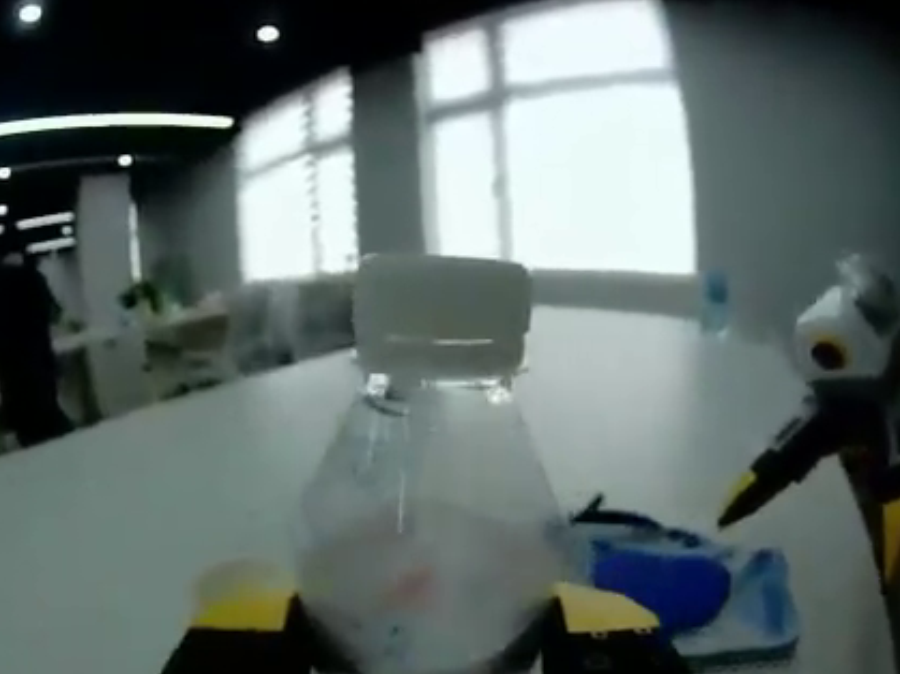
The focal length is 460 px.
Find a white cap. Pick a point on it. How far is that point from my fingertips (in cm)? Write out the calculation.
Where the fingertips would meet: pixel (411, 571), depth ≈ 12.4 cm
White cap: pixel (437, 316), depth ≈ 7.3 cm
Forward = object depth - fingertip depth = 7.3 - 12.4 = -5.1 cm
Right of the fingertips ≈ 0.5 cm
Down from the fingertips ≈ -6.3 cm
Total distance = √(forward² + right² + down²) = √((-5.1)² + 0.5² + (-6.3)²) = 8.1 cm
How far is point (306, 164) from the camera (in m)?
3.50
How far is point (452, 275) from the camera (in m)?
0.07
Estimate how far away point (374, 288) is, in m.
0.07
